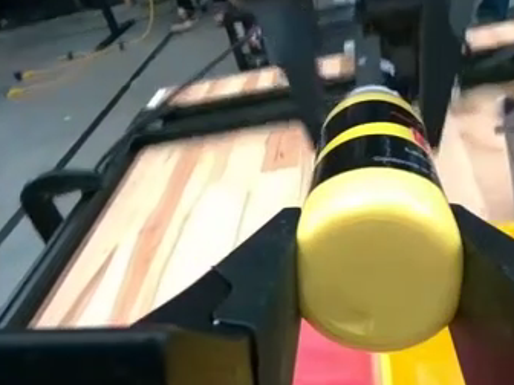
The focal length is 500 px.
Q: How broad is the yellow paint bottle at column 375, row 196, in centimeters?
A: I'd put it at 2.8 cm.
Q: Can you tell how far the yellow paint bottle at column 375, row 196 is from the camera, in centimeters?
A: It's roughly 9.0 cm from the lens.
